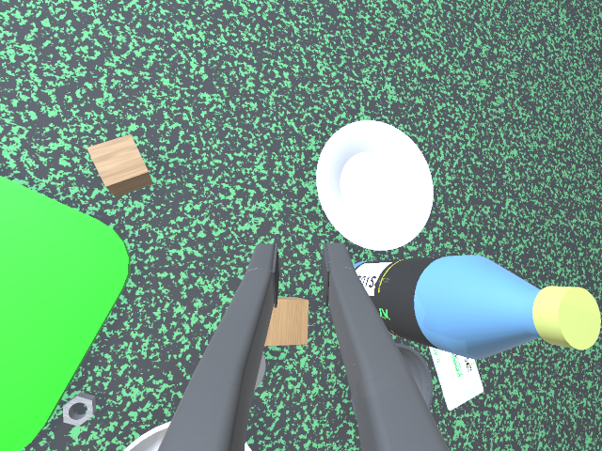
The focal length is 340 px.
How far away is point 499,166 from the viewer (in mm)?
448

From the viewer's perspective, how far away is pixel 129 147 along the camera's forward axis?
0.888 ft

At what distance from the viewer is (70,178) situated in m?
0.292

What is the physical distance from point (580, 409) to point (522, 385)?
0.344 feet

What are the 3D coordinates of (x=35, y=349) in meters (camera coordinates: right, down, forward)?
(-0.204, 0.095, 0.267)

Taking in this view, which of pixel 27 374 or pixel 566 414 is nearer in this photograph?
pixel 27 374

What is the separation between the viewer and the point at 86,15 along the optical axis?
312 mm

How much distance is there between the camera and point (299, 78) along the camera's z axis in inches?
14.63

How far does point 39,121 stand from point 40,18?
0.305ft

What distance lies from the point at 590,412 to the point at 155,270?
0.563 meters

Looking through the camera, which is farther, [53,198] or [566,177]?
[566,177]

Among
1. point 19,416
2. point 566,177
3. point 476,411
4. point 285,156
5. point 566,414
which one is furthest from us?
point 566,177

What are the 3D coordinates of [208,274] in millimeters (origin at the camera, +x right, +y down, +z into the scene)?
(-85, 45, 316)

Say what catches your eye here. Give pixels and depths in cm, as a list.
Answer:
- nut [75, 417]: 26.7 cm
- bottle [475, 305]: 19.9 cm
- cube [289, 322]: 29.6 cm
- block [120, 165]: 26.7 cm
- plate [374, 185]: 38.0 cm
- card [456, 377]: 38.5 cm

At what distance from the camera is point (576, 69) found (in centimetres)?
52.4

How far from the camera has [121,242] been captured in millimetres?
287

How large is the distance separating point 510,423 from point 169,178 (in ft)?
1.533

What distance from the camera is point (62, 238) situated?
282 mm
